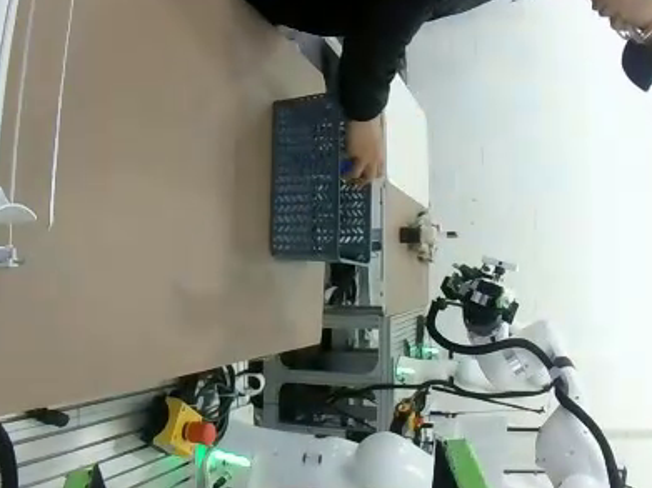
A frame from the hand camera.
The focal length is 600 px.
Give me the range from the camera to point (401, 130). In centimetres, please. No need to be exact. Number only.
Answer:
318
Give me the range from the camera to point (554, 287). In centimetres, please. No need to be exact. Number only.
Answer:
410
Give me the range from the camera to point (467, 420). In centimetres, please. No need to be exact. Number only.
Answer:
307
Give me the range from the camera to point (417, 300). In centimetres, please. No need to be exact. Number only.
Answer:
351
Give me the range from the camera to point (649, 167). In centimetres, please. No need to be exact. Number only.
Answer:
389
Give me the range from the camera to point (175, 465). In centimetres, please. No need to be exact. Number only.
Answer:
98
